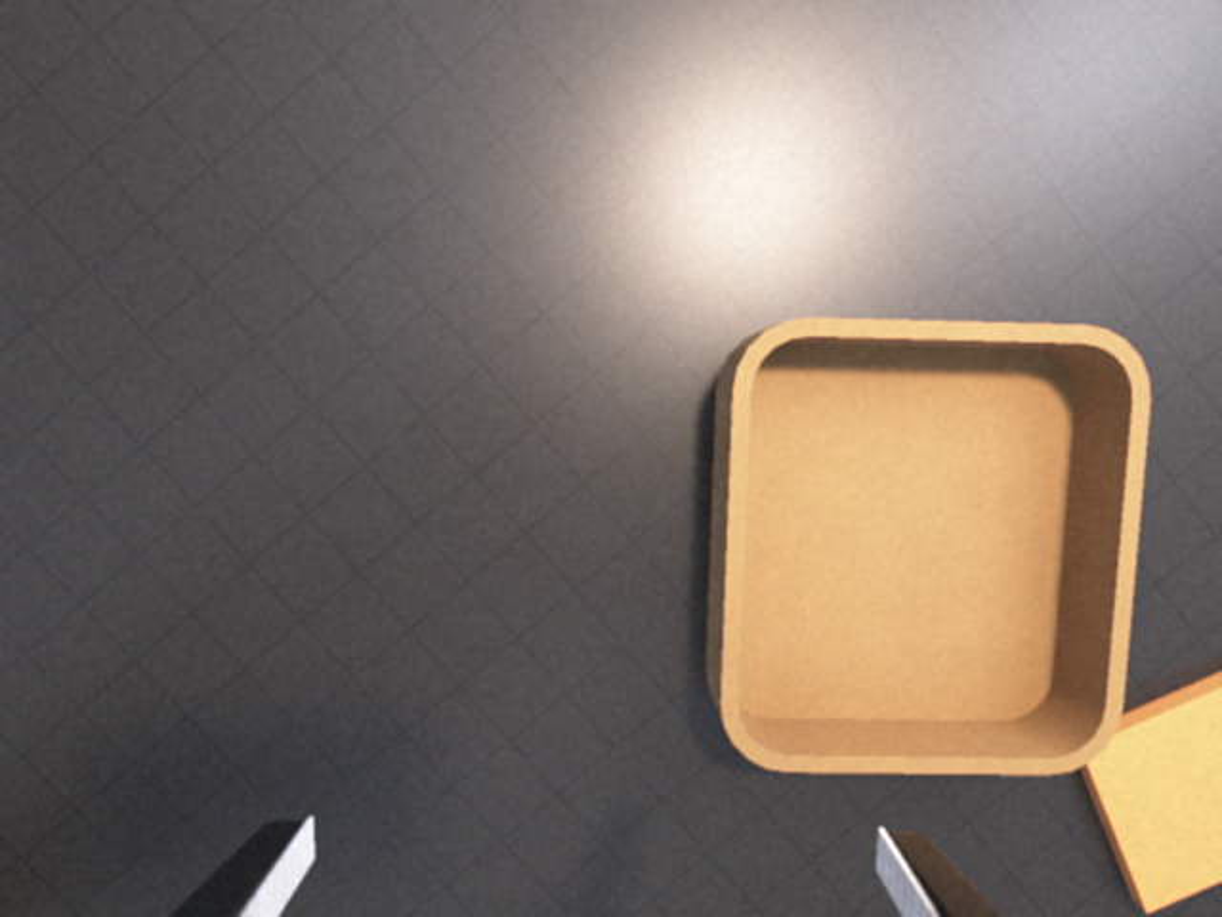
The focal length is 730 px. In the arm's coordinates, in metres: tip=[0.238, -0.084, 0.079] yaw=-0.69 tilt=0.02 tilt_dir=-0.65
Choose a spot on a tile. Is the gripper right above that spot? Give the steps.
Tile: at (1165, 793)
Where the gripper would land: (594, 600)
Error right in the image ≈ 0.197 m
Error up in the image ≈ -0.062 m
Image right, in the arm's axes = (cos(yaw), sin(yaw)) = (cos(-0.69), sin(-0.69)) = (0.771, -0.637)
Image up, in the arm's axes = (-sin(yaw), cos(yaw)) = (0.637, 0.771)
Move = error right × image right + error up × image up = 0.197 × (0.771, -0.637) + (-0.062) × (0.637, 0.771) = (0.112, -0.173) m
Target = tip + move = (0.238, -0.084) + (0.112, -0.173) = (0.350, -0.257) m
Length of the move = √(0.112² + (-0.173)²) = 0.206 m
Lined up (within 0.02 m)? 0.206 ≥ 0.02, so no
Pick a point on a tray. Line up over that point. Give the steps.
Tray: at (925, 545)
Where the gripper would land: (594, 600)
Error right in the image ≈ 0.109 m
Error up in the image ≈ 0.022 m
Image right, in the arm's axes = (cos(yaw), sin(yaw)) = (cos(-0.69), sin(-0.69)) = (0.771, -0.637)
Image up, in the arm's axes = (-sin(yaw), cos(yaw)) = (0.637, 0.771)
Move = error right × image right + error up × image up = 0.109 × (0.771, -0.637) + 0.022 × (0.637, 0.771) = (0.098, -0.052) m
Target = tip + move = (0.238, -0.084) + (0.098, -0.052) = (0.336, -0.136) m
Length of the move = √(0.098² + (-0.052)²) = 0.111 m
Lined up to begin with (within 0.02 m)? 0.111 ≥ 0.02, so no
